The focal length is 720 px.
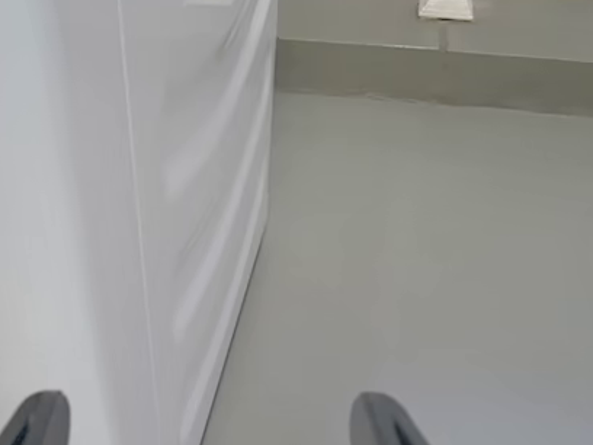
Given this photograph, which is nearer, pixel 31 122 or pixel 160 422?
pixel 31 122

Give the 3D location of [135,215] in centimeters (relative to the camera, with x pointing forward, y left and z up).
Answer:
(26.6, 6.1, 0.3)

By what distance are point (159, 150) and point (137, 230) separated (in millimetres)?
36

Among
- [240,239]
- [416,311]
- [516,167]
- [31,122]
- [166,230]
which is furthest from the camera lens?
[516,167]

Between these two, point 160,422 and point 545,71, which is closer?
point 160,422

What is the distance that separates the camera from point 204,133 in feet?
1.19

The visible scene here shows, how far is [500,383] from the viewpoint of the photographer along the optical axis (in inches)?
22.37

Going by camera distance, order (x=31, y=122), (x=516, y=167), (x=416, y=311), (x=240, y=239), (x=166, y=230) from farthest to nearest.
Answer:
1. (x=516, y=167)
2. (x=416, y=311)
3. (x=240, y=239)
4. (x=166, y=230)
5. (x=31, y=122)

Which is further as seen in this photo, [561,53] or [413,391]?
[561,53]

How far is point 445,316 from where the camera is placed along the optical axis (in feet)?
2.05

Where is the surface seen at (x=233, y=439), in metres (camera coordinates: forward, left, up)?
(0.502, 0.045, -0.158)

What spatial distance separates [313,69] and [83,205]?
0.74 metres

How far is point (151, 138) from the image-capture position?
0.27 metres

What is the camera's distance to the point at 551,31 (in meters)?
0.96

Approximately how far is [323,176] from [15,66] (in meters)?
0.61

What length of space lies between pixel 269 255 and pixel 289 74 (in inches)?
13.47

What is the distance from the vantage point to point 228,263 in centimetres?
49.2

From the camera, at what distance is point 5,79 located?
0.19 meters

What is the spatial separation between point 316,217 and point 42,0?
559mm

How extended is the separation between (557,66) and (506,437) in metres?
0.53

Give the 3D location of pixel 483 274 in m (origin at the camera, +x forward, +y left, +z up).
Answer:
(0.673, -0.166, -0.048)

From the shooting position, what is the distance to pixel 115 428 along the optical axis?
10.95 inches

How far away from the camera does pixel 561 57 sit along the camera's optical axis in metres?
0.91
